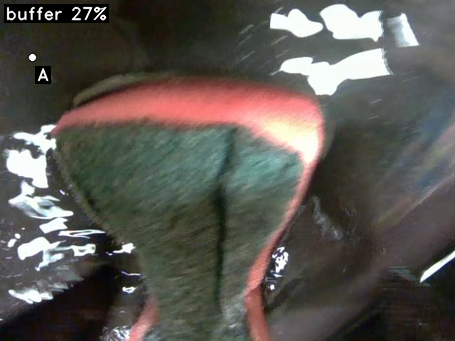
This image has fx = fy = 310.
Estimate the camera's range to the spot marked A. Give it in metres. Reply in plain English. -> The spot marked A appears at a camera distance of 0.064 meters.
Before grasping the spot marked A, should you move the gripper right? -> no
